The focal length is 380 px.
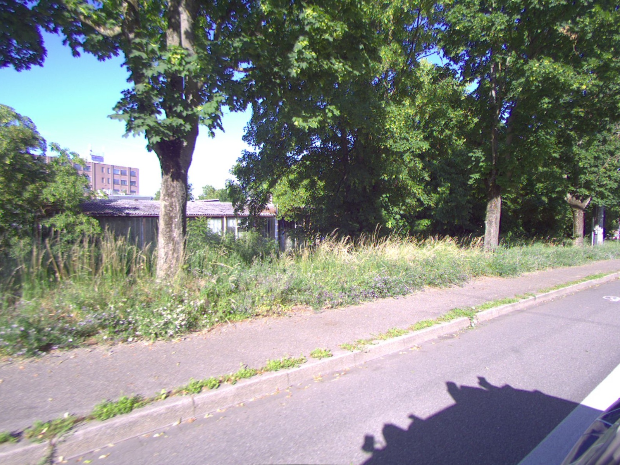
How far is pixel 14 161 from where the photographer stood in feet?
66.8

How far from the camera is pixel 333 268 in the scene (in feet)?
28.6

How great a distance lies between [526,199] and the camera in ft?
94.9

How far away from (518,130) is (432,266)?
6.36 metres

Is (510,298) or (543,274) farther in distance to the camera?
(543,274)

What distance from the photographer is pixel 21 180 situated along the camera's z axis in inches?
815

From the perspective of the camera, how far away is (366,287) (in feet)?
24.5

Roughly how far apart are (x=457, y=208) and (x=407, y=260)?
14.6 m

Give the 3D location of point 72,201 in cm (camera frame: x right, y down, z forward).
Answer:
(-1324, -168, 2107)

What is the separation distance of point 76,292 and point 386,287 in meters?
5.36

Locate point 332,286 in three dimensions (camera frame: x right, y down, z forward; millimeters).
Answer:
(421, 1000, 7406)

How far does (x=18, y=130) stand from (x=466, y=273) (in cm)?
2340

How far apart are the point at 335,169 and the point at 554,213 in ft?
78.5

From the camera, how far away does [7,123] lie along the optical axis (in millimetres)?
23084

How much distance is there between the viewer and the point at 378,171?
1397 cm

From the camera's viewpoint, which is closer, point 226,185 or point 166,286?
point 166,286

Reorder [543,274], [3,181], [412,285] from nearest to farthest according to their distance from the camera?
[412,285], [543,274], [3,181]

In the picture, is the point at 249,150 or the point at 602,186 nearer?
the point at 249,150

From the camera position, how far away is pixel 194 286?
19.8 ft

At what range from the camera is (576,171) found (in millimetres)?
22682

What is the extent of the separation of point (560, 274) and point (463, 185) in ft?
38.9

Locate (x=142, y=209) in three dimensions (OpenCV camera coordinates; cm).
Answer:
(-1202, -156, 2718)

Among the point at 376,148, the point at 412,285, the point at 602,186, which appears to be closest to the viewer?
the point at 412,285
